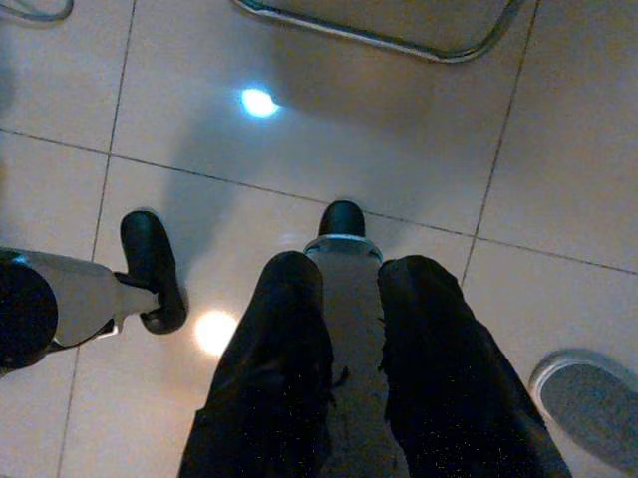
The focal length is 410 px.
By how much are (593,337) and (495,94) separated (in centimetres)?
38.5

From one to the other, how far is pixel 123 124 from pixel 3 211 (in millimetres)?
228

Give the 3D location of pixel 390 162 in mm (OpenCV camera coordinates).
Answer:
(101, -101, 574)

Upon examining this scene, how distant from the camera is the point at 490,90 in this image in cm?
55.3

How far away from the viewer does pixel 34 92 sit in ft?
1.942

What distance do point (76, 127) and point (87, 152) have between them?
44mm

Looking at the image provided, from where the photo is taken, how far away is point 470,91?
0.553 metres

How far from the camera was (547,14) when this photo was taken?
535mm

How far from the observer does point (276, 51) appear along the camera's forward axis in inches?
21.91

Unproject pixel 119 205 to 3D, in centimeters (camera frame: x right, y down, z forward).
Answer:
(-29.7, -4.2, 59.9)

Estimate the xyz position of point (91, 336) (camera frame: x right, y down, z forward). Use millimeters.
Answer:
(-223, 100, 394)

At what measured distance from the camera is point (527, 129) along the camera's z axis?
562 millimetres

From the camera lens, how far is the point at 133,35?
570 millimetres

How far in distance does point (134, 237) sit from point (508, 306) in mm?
562

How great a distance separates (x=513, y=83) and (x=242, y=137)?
1.261 ft

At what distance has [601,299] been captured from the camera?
58.9 cm

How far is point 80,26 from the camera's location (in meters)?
0.570

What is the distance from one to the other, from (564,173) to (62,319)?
2.074ft
